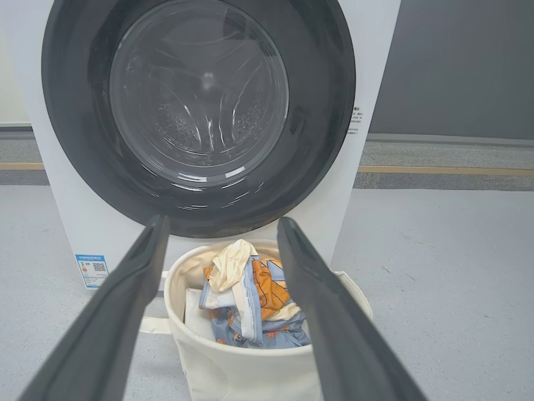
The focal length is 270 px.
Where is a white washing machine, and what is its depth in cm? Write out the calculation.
Pixel: (197, 96)
Edge pixels: (38, 143), (363, 143)
Span in the image = 363 - 38 = 325 px
Real span: about 63.2 cm
Depth = focal length * real span / span in the image = 270 * 63.2 / 325 = 52.5 cm
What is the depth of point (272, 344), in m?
0.491
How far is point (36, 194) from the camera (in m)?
1.276
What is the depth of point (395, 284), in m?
0.843
